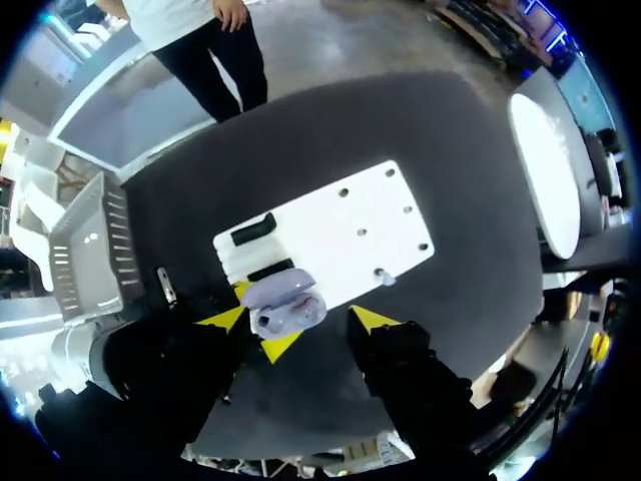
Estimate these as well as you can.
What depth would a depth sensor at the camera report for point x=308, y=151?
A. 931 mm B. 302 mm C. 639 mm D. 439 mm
B.
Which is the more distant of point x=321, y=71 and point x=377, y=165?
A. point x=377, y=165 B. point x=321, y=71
B.
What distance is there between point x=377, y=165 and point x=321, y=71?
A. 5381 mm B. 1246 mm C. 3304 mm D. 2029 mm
B.
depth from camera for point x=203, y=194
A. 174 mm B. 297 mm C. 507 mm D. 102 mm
B.
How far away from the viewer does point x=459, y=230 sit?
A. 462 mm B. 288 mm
B.
